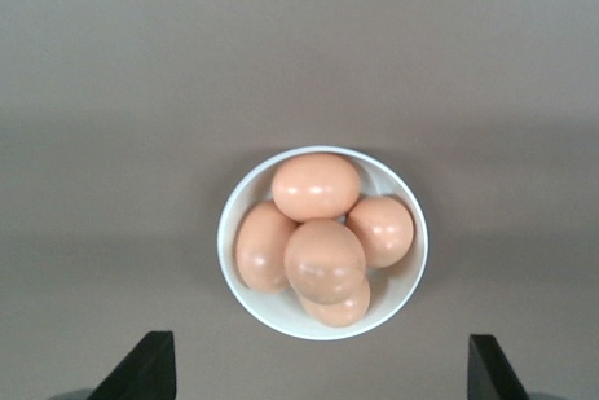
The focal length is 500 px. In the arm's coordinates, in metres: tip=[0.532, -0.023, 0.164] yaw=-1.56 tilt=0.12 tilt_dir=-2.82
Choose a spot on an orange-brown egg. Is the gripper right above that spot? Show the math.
Orange-brown egg: at (325, 264)
Spot straight below the gripper: (329, 239)
Error right in the image ≈ -0.002 m
Error up in the image ≈ -0.011 m
Image right, in the arm's axes = (cos(yaw), sin(yaw)) = (cos(-1.56), sin(-1.56)) = (0.011, -1.000)
Image up, in the arm's axes = (-sin(yaw), cos(yaw)) = (1.000, 0.011)
Move = error right · image right + error up · image up = -0.002 · (0.011, -1.000) + (-0.011) · (1.000, 0.011) = (-0.011, 0.002) m
Goal = tip + move = (0.532, -0.023) + (-0.011, 0.002) = (0.521, -0.021) m
Length of the move = √((-0.011)² + 0.002²) = 0.011 m
Lined up (within 0.02 m)? 0.011 < 0.02, so yes
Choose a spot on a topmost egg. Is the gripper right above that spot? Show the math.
Topmost egg: at (313, 185)
Spot straight below the gripper: (329, 239)
Error right in the image ≈ -0.008 m
Error up in the image ≈ 0.021 m
Image right, in the arm's axes = (cos(yaw), sin(yaw)) = (cos(-1.56), sin(-1.56)) = (0.011, -1.000)
Image up, in the arm's axes = (-sin(yaw), cos(yaw)) = (1.000, 0.011)
Move = error right · image right + error up · image up = -0.008 · (0.011, -1.000) + 0.021 · (1.000, 0.011) = (0.021, 0.008) m
Goal = tip + move = (0.532, -0.023) + (0.021, 0.008) = (0.553, -0.015) m
Length of the move = √(0.021² + 0.008²) = 0.022 m
Lined up (within 0.02 m)? 0.022 ≥ 0.02, so no
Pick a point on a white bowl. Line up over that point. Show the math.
White bowl: at (280, 310)
Spot straight below the gripper: (329, 239)
Error right in the image ≈ -0.032 m
Error up in the image ≈ -0.059 m
Image right, in the arm's axes = (cos(yaw), sin(yaw)) = (cos(-1.56), sin(-1.56)) = (0.011, -1.000)
Image up, in the arm's axes = (-sin(yaw), cos(yaw)) = (1.000, 0.011)
Move = error right · image right + error up · image up = -0.032 · (0.011, -1.000) + (-0.059) · (1.000, 0.011) = (-0.059, 0.031) m
Goal = tip + move = (0.532, -0.023) + (-0.059, 0.031) = (0.473, 0.008) m
Length of the move = √((-0.059)² + 0.031²) = 0.067 m
Lined up before the move (within 0.02 m)? 0.067 ≥ 0.02, so no
